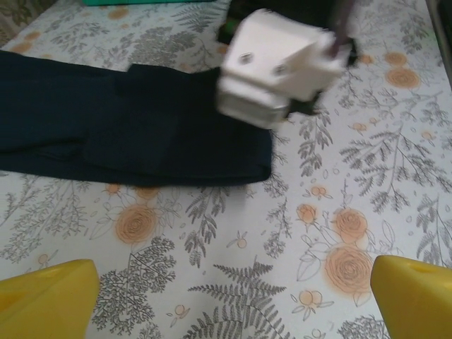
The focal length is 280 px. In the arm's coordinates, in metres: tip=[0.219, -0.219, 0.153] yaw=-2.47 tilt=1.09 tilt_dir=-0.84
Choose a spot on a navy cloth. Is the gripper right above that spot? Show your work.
Navy cloth: pixel (145, 125)
Spot straight below the gripper: (255, 325)
Offset right in the image ≈ -0.110 m
Offset up in the image ≈ 0.196 m
Image right, in the arm's axes = (cos(yaw), sin(yaw)) = (cos(-2.47), sin(-2.47)) = (-0.783, -0.622)
Image up, in the arm's axes = (-sin(yaw), cos(yaw)) = (0.622, -0.783)
Move = offset right × image right + offset up × image up = -0.110 × (-0.783, -0.622) + 0.196 × (0.622, -0.783) = (0.208, -0.085) m
Target = tip + move = (0.219, -0.219) + (0.208, -0.085) = (0.427, -0.304) m
Length of the move = √(0.208² + (-0.085)²) = 0.225 m
Lined up (within 0.02 m)? 0.225 ≥ 0.02, so no
